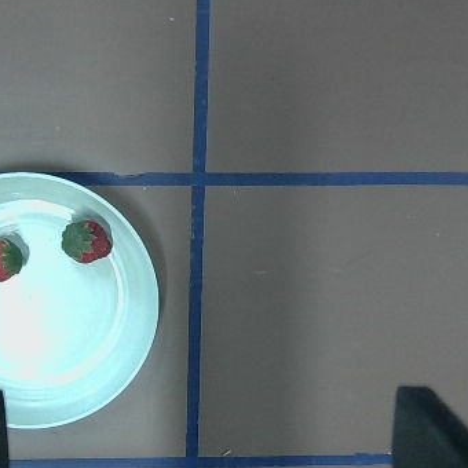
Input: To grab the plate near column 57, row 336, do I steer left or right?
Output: left
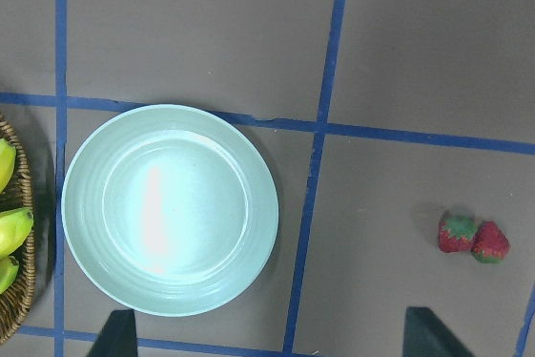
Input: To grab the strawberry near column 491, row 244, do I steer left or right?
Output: right
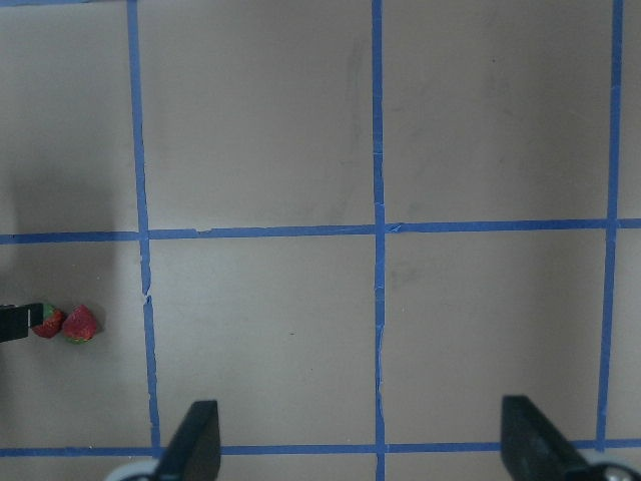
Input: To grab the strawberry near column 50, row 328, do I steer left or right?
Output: left
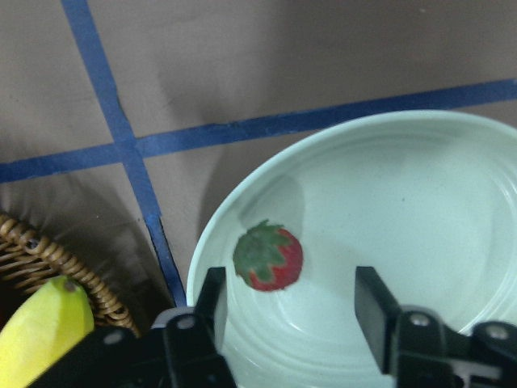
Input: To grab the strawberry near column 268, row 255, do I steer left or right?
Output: left
